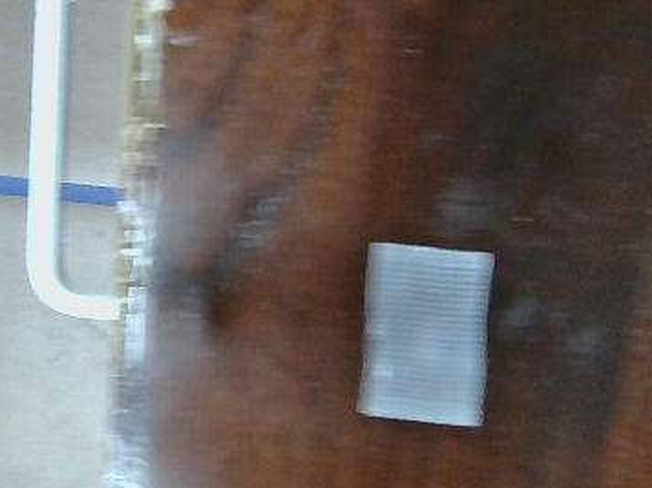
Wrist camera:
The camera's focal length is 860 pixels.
point [526, 249] distance to camera: 25.7 centimetres.
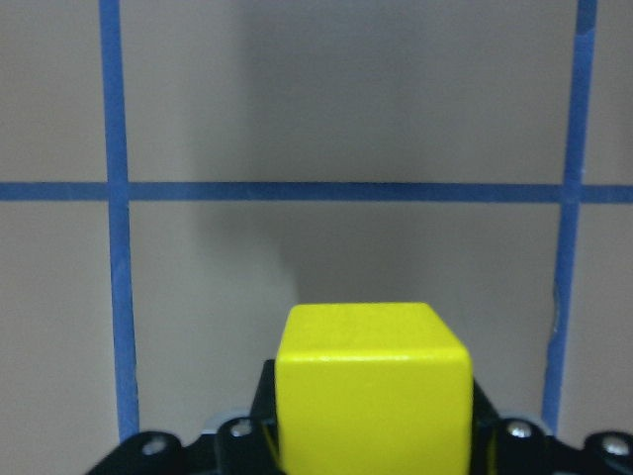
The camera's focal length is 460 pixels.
point [204, 411] distance to camera: 26.5 centimetres.
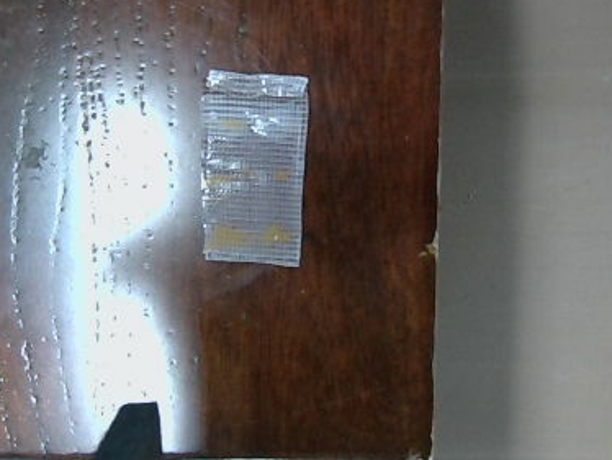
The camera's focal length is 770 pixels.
point [395, 315] distance to camera: 24.8 centimetres.
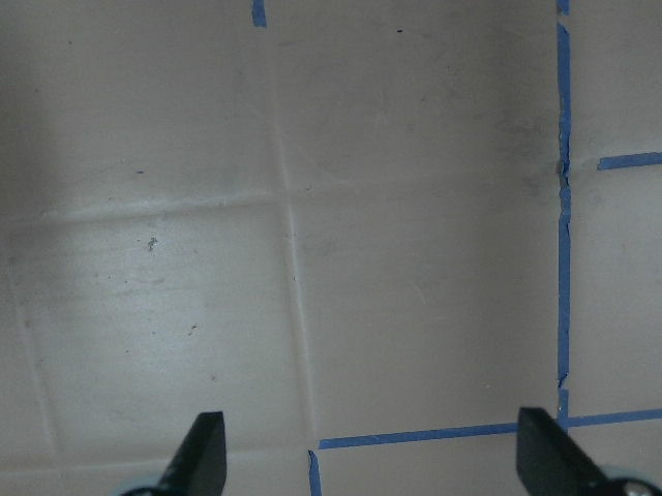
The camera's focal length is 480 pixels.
point [56, 205] distance to camera: 40.0 centimetres.
